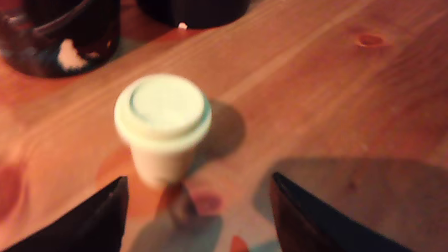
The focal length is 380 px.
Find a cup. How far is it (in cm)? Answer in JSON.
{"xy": [162, 111], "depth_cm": 13.7}
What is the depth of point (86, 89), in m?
0.202
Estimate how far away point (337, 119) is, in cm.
19.6
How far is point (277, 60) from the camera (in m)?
0.224
